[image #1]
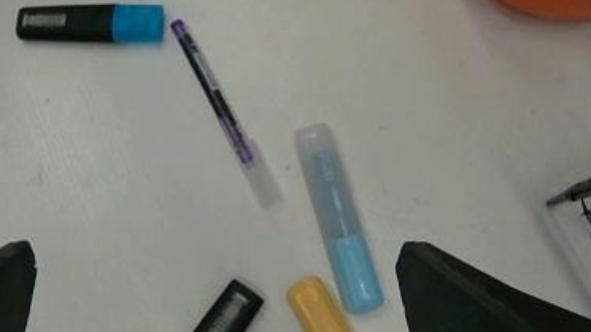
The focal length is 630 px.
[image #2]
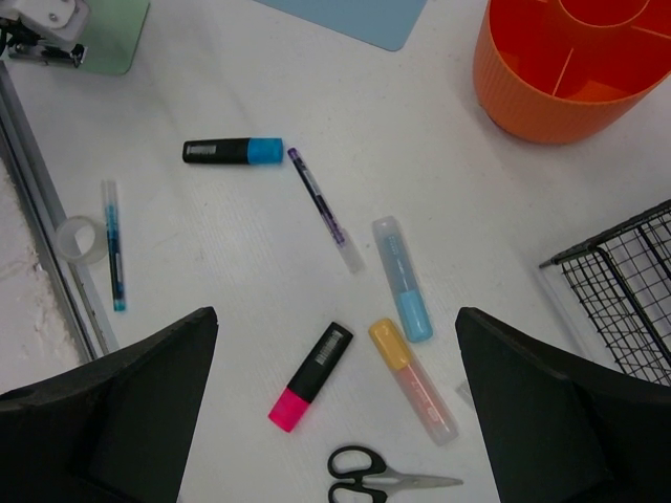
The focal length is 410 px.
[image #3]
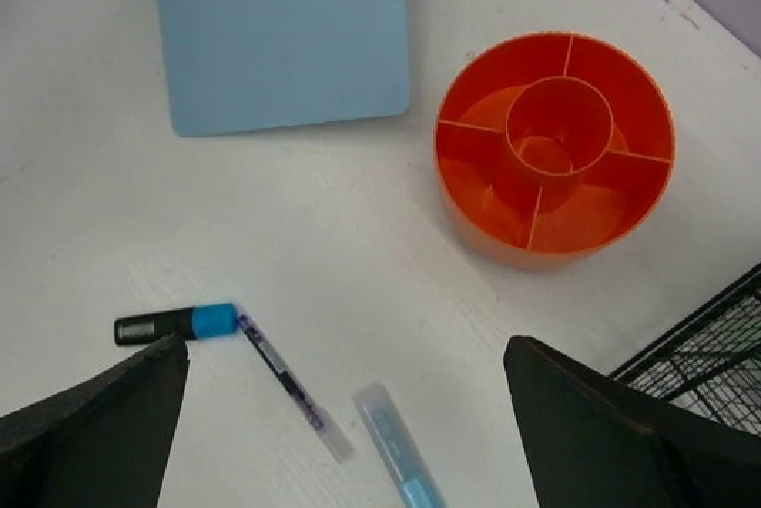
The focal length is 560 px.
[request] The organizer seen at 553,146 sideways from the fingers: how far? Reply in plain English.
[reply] The lateral move that lines the hand up with the organizer seen at 553,146 is 15.5 centimeters to the right.
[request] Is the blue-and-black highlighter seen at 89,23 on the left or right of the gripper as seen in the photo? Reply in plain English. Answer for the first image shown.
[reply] To bring the tool in line with the blue-and-black highlighter seen at 89,23, nudge it left.
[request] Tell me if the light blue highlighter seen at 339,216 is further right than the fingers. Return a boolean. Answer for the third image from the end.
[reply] True
